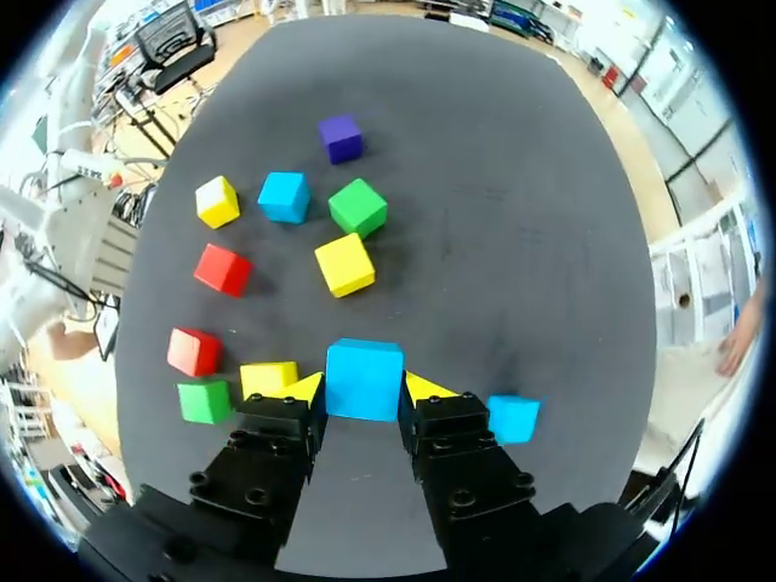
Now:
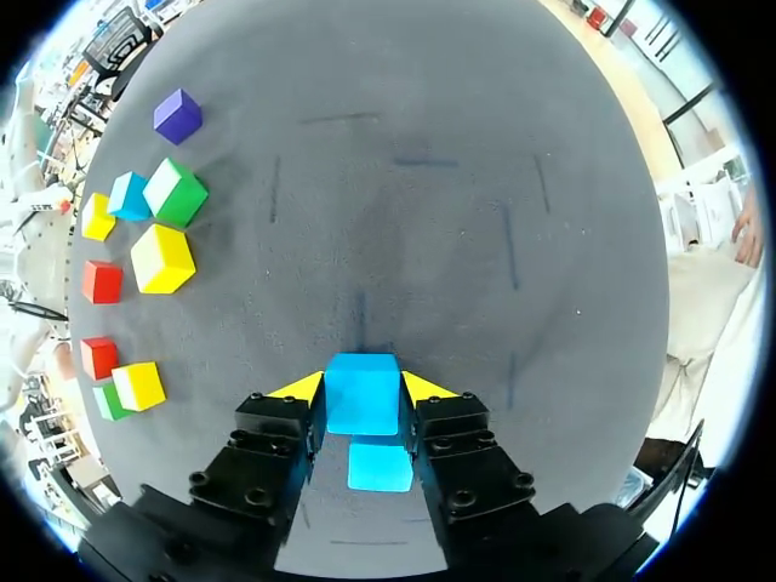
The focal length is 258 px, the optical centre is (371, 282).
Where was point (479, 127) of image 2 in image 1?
[559, 218]
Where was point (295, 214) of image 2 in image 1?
[464, 256]
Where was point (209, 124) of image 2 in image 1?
[372, 157]
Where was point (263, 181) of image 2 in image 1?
[438, 226]
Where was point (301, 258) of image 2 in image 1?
[469, 287]
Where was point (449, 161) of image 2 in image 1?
[546, 239]
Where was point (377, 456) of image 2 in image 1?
[526, 411]
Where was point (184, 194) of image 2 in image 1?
[379, 216]
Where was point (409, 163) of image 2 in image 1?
[527, 236]
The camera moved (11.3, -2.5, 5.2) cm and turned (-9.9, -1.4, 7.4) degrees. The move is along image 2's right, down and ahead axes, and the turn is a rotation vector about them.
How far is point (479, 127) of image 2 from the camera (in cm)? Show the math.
Match in image 1: (559, 218)
Lens distortion: too large to triangulate
Depth ≈ 12.6 cm
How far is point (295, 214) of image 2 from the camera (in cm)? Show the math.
Match in image 1: (464, 256)
Lens distortion: small
Corrected for the turn = (464, 256) rotated by (9.9, 1.4, -7.4) degrees = (468, 196)
Disparity in x = 468 - 295 = 173 px
Pixels from centre = 468 - 371 = 97 px
Depth = (focal length × move right - pixels from centre × move ahead) / disparity = (258 × 11.3 - 97 × 5.2) / 173 = (2915.4 - 504.4) / 173 = 2411 / 173 = 13.9 cm
